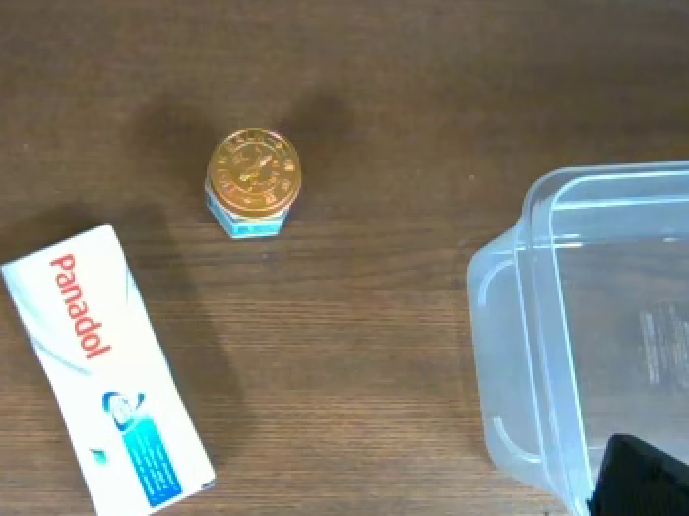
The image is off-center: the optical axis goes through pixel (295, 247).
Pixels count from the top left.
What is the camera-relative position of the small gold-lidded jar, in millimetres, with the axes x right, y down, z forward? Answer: (-17, -34, 272)
